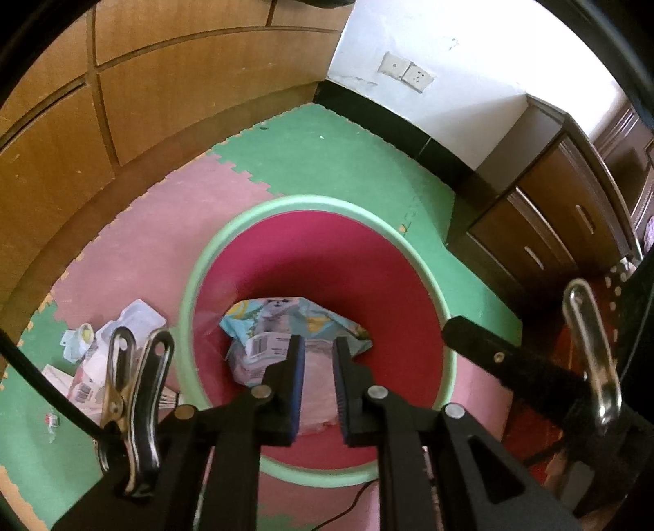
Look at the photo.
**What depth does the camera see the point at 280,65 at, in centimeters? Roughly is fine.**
50

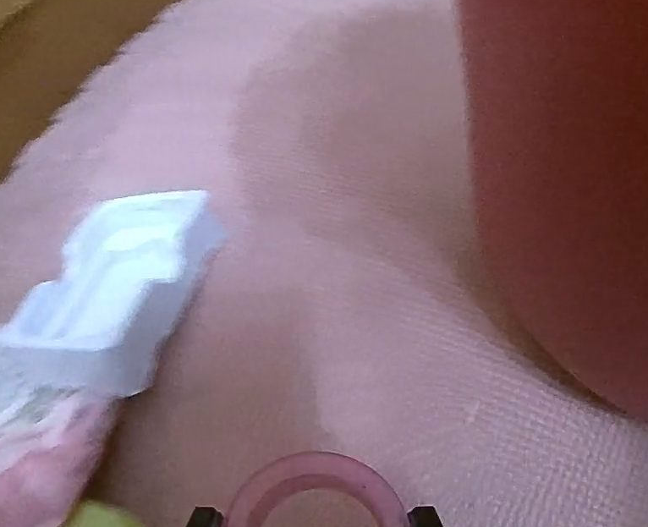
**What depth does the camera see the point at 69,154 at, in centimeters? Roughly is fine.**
41

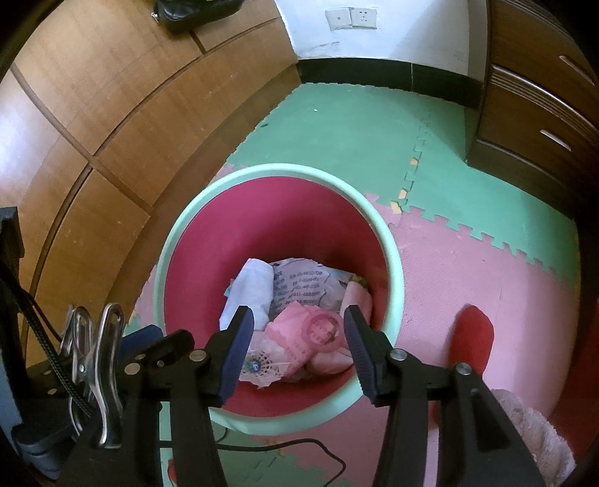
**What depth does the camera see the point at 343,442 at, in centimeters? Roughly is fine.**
30

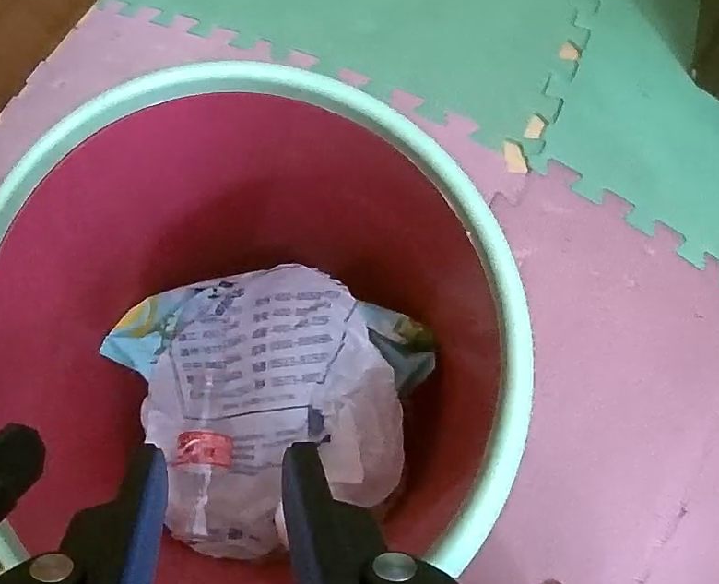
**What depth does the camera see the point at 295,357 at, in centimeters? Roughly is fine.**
29

